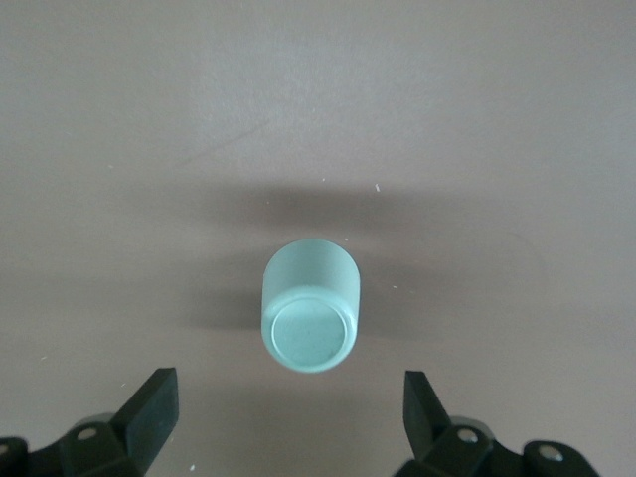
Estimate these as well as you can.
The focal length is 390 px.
Give the depth of the cup relative to the camera. Reply in plain English. The cup sits about 0.218 meters away.
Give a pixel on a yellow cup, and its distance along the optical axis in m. I don't see a yellow cup.
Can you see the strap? Nope.
How far does pixel 363,371 lie from the point of view of this shot? Reply in plain English. I'd estimate 0.323 meters.
Give me the depth of pixel 83,60. Reply in plain English. I'd say 0.265 meters.
